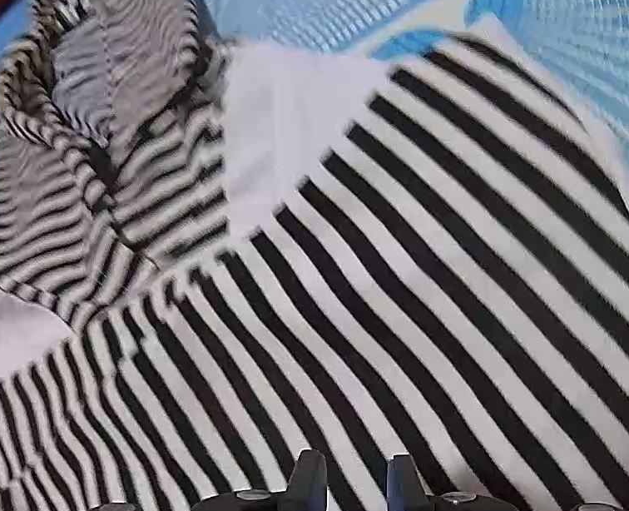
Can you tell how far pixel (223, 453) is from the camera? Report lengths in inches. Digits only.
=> 10.2
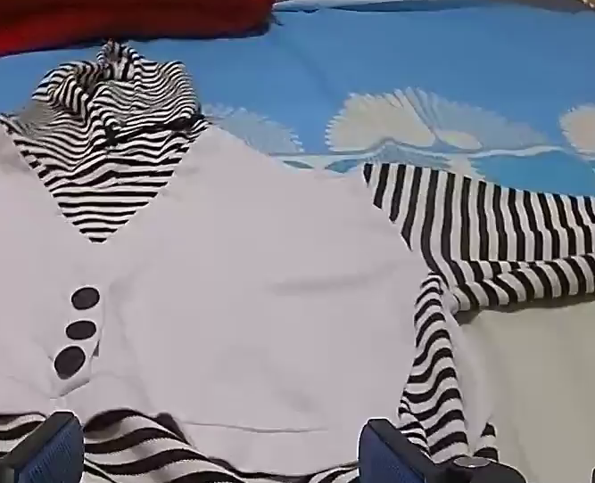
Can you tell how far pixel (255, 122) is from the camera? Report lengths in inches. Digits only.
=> 29.5
